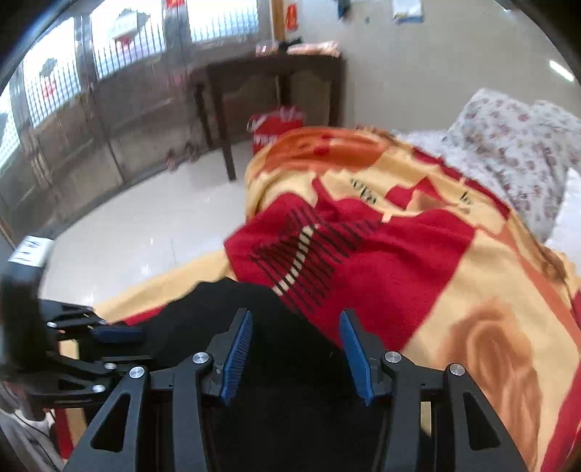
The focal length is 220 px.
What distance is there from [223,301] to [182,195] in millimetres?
1447

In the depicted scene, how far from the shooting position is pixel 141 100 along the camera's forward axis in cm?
120.3

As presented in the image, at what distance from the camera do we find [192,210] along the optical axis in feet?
4.051

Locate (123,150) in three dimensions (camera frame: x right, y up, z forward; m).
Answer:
(-1.523, 0.970, 1.420)

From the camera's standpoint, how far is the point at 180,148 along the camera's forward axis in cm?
174.2

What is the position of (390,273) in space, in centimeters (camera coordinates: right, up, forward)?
(7.3, -1.1, 15.5)

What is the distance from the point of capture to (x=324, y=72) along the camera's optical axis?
103.8 centimetres

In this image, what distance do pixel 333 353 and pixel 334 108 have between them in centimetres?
162.1

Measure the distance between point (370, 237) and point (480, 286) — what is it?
120mm

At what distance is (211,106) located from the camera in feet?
4.937

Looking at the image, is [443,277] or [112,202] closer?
[443,277]

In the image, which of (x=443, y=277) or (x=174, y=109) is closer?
(x=443, y=277)

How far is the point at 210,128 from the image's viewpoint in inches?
65.12

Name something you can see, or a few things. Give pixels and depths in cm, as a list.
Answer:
- dark wooden table (268, 73): 94.4 cm

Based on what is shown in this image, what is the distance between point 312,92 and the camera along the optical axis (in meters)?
1.360

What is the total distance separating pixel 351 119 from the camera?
1.255 meters

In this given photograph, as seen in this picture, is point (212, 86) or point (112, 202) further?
point (112, 202)

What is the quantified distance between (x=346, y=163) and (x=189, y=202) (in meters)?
1.221
